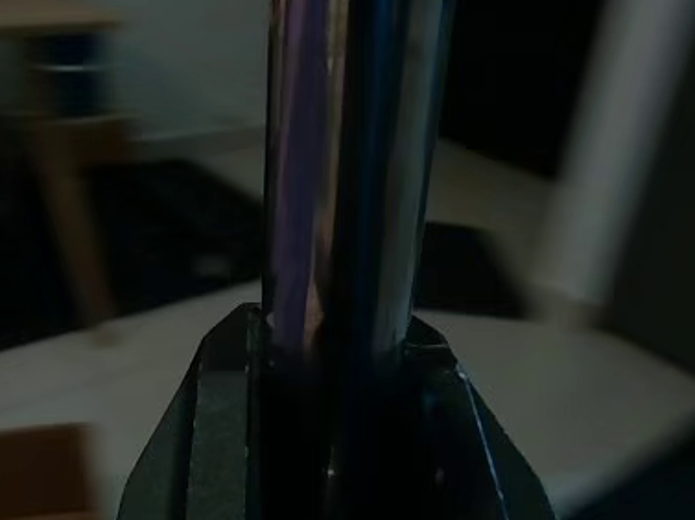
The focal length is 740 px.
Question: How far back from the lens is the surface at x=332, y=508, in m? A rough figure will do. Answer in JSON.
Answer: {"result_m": 0.08}

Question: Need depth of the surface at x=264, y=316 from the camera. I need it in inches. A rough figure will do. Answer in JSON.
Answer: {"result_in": 3}

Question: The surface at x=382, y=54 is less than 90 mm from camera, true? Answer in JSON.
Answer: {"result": true}

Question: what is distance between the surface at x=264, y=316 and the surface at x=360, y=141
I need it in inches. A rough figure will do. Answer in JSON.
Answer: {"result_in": 1}

